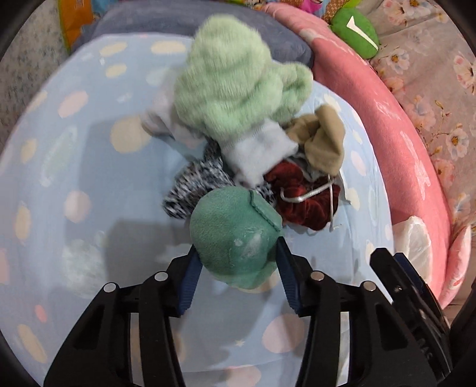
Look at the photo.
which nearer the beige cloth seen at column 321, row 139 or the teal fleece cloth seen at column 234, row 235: teal fleece cloth
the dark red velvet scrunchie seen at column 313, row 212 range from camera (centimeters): 15.4
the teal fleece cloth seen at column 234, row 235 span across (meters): 0.054
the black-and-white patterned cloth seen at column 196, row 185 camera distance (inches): 5.4
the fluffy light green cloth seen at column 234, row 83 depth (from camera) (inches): 3.8
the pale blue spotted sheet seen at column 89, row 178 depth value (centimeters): 12.9
